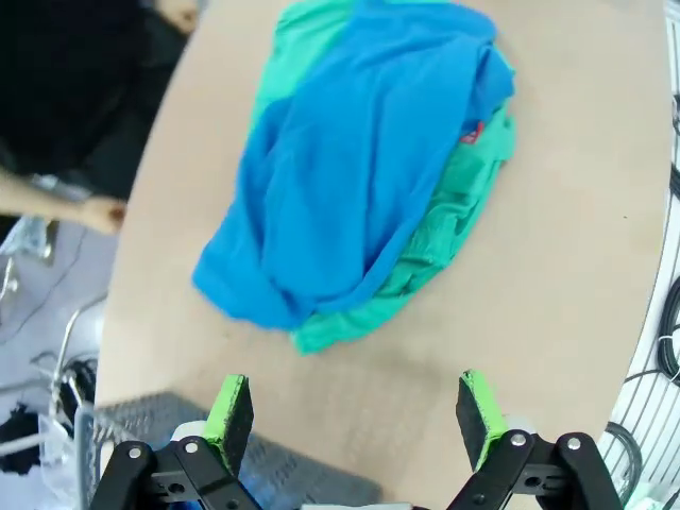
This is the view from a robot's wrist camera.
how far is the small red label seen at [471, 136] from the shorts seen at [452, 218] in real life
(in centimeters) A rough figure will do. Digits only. 7
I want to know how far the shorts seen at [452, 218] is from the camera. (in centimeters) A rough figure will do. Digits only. 31
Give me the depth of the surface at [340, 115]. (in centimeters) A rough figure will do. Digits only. 32
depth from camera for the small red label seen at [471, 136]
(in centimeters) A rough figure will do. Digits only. 30
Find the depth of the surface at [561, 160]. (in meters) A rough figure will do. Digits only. 0.32
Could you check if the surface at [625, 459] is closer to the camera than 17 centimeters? no
